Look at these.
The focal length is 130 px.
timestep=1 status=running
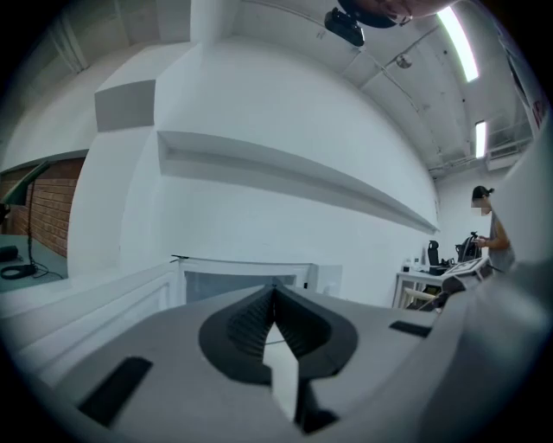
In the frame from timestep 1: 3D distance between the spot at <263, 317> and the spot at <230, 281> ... 48.1 centimeters
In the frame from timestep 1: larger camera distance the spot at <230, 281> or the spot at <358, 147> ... the spot at <358, 147>
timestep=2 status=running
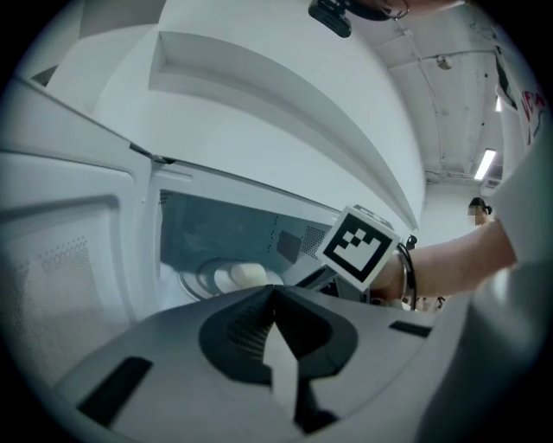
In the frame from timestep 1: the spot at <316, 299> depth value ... 7.9 centimeters
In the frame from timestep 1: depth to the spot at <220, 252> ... 57.6 centimeters
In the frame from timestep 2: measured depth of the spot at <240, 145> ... 43.3 centimeters
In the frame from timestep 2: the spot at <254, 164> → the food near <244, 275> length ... 39.8 centimeters
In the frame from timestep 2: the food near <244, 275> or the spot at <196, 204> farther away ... the spot at <196, 204>
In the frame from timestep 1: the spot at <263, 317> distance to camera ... 9.0 centimeters
